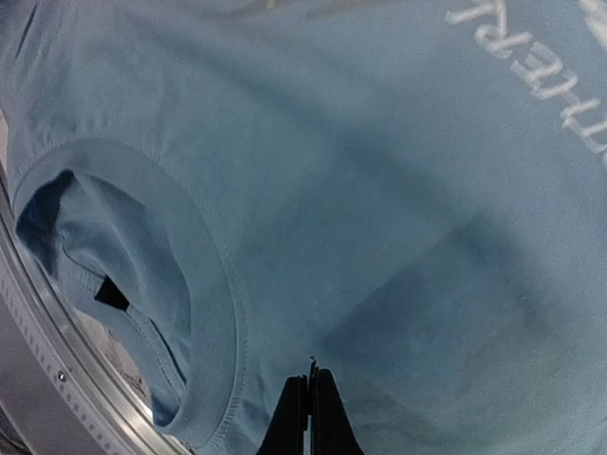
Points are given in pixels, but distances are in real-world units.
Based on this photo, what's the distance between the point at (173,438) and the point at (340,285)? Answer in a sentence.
I'd say 15.4 cm.
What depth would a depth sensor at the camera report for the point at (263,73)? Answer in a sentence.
It's about 10.9 cm away.
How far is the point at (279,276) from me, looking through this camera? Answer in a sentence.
The point at (279,276) sits about 11.9 cm away.
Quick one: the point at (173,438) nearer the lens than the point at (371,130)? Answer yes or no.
no
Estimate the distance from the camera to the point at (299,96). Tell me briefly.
Looks like 10.7 cm.
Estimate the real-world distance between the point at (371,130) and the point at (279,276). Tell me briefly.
About 6.1 cm apart.
